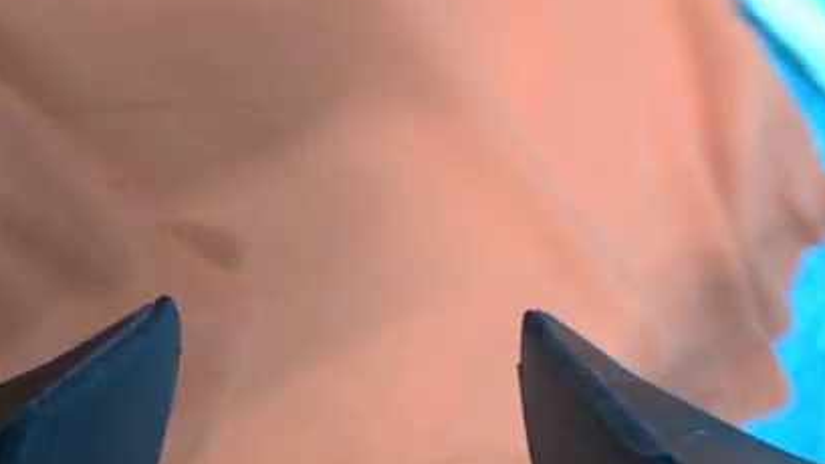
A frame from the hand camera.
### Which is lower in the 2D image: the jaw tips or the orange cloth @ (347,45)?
the jaw tips

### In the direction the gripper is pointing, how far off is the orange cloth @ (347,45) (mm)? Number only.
82

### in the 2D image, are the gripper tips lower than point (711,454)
no

